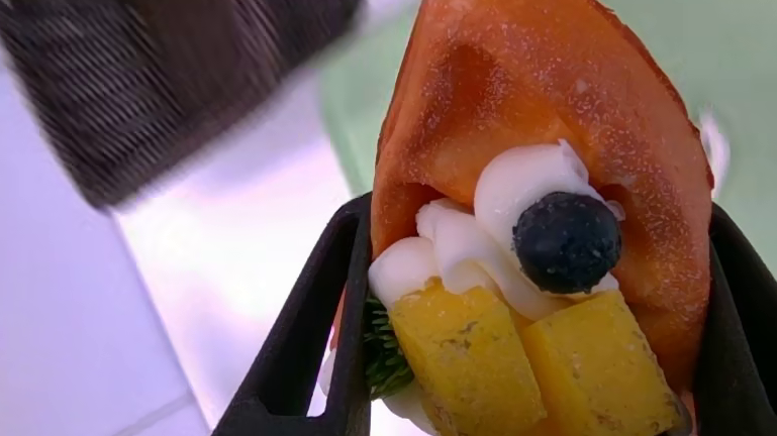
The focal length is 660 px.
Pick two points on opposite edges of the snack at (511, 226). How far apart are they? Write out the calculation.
Real size ~ 5.2 cm
Opposite edges: (370, 224), (707, 231)
Size in pixels = sqrt((707 - 370)**2 + (231 - 224)**2) = 337 px
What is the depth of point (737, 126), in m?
0.27
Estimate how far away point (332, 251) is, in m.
0.11
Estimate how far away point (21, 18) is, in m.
0.48
